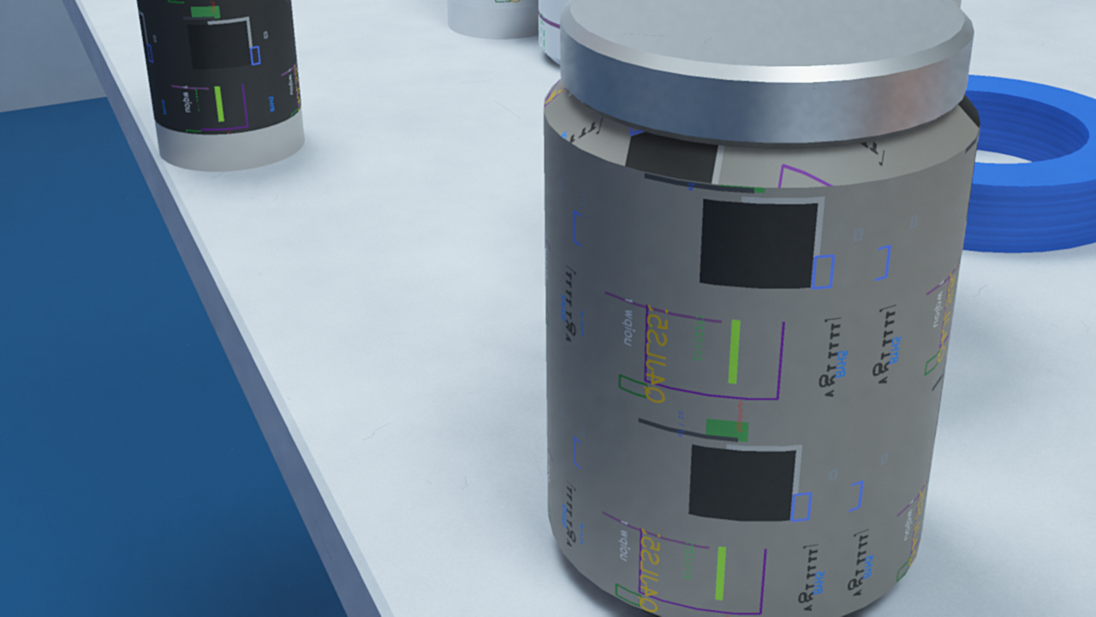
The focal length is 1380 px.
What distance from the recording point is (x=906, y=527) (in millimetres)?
294

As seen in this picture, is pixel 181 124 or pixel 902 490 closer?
pixel 902 490

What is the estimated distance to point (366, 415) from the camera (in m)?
0.374

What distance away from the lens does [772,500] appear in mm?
272

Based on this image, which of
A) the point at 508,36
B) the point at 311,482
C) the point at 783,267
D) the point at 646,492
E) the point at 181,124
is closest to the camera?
the point at 783,267

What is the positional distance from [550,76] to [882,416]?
38.5 centimetres

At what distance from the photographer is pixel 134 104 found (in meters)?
0.600

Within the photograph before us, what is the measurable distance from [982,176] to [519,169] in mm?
171

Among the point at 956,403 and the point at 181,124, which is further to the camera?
the point at 181,124

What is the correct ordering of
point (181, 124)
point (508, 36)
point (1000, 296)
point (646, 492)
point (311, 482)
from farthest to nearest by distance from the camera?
point (508, 36), point (181, 124), point (1000, 296), point (311, 482), point (646, 492)

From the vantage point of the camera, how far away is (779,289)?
0.250m

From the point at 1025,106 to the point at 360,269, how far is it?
0.261 metres

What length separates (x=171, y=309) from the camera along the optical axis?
2416 millimetres

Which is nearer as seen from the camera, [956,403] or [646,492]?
[646,492]

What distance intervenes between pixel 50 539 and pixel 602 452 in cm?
171.6

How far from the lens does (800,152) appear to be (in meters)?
0.243

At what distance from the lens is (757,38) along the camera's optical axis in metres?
0.251

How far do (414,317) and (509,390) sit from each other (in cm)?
5.3

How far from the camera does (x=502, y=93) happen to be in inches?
23.91

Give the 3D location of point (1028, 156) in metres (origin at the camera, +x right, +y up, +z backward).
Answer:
(0.185, 0.058, -0.531)

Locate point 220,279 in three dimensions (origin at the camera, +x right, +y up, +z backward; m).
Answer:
(-0.106, 0.009, -0.449)

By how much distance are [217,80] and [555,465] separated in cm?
27.0

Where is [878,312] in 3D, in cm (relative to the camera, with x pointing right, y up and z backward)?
(6.2, -0.1, -25.7)
